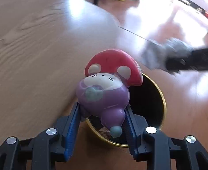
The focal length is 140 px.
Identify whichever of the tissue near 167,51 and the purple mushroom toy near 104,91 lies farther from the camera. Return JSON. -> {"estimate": "tissue"}
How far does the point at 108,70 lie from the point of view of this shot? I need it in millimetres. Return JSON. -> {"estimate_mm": 126}
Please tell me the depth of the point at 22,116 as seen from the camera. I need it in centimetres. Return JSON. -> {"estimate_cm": 11.6}
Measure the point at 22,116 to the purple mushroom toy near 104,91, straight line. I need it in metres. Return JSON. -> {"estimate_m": 0.087}
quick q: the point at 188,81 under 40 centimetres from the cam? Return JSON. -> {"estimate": false}
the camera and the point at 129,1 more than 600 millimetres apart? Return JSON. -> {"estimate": true}
